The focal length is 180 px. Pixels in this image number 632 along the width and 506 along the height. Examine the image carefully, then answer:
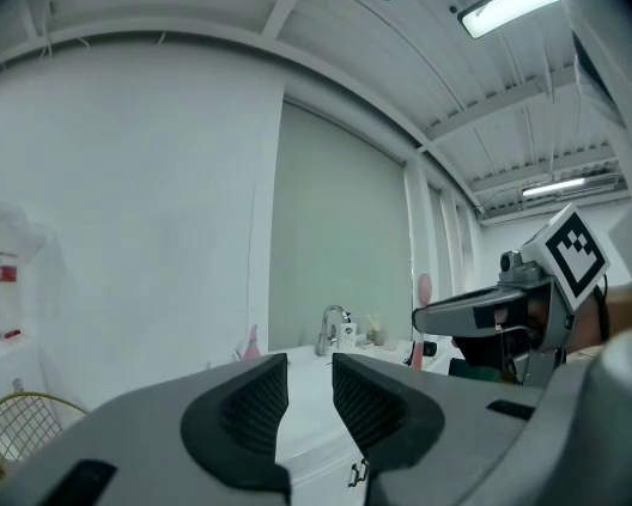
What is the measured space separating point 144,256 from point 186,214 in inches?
9.29

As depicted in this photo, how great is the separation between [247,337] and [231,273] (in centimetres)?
28.5

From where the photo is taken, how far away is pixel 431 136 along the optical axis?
5.411 feet

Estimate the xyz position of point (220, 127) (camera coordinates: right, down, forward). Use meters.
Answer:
(-0.473, -0.646, 0.761)

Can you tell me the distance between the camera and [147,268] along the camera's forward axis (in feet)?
1.77

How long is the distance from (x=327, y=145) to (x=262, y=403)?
1543 mm

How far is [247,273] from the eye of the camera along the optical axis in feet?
2.42

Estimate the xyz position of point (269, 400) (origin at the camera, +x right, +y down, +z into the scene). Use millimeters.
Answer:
(-25, 81, 80)

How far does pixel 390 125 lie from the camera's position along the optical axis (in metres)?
1.61

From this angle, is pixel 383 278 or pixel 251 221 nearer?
pixel 251 221

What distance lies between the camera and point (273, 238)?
0.97 metres

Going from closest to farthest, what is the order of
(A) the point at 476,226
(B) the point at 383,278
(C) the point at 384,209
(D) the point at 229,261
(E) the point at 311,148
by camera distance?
1. (D) the point at 229,261
2. (E) the point at 311,148
3. (B) the point at 383,278
4. (C) the point at 384,209
5. (A) the point at 476,226

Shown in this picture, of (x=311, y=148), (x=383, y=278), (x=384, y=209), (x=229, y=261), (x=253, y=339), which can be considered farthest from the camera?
(x=384, y=209)

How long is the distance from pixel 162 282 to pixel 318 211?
0.94 meters

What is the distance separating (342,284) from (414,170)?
1.58 metres

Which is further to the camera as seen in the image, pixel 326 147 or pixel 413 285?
pixel 413 285

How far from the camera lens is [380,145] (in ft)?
5.55

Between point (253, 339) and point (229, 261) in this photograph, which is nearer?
point (253, 339)

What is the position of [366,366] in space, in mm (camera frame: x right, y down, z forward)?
(27, 59, 83)

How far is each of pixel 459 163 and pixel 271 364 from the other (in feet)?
10.26

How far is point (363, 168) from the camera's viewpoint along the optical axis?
58.77 inches

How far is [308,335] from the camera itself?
0.99m

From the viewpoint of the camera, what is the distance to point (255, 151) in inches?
33.18
